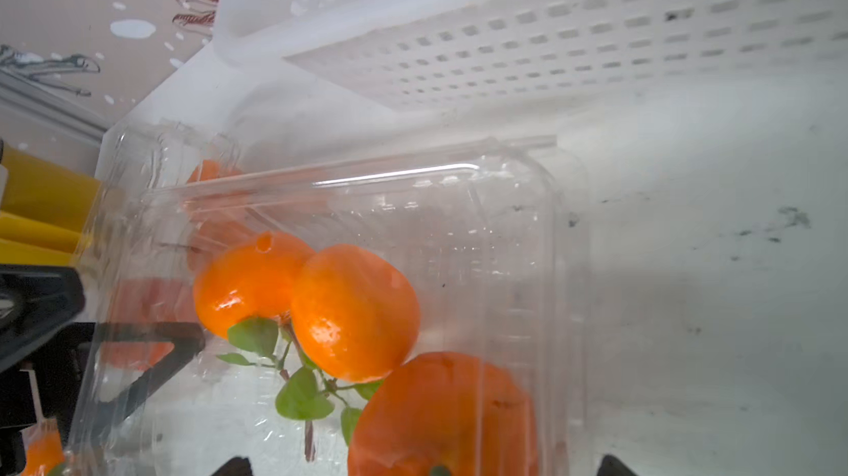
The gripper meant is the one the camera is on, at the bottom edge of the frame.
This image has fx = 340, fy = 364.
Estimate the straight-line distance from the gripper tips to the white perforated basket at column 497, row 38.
147 mm
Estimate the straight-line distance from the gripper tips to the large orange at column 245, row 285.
125 mm
